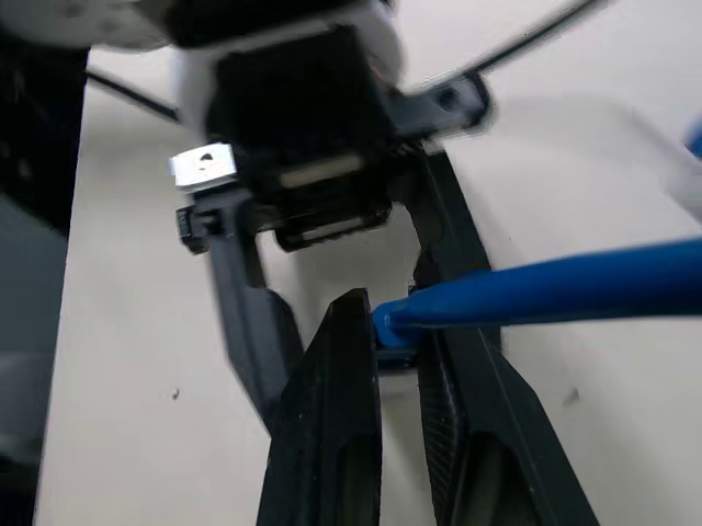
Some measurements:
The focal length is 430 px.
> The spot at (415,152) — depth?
4.7in.
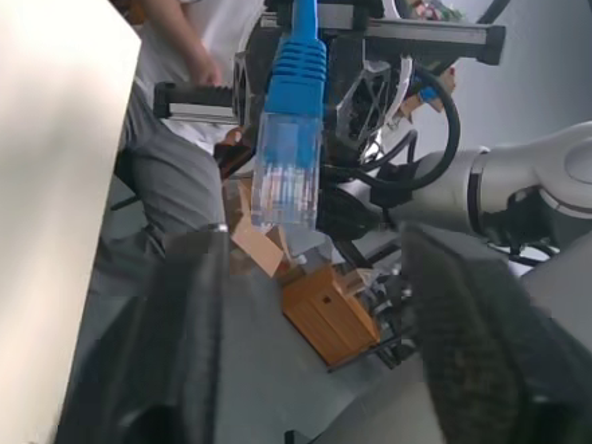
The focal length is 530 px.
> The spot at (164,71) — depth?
47.5in.
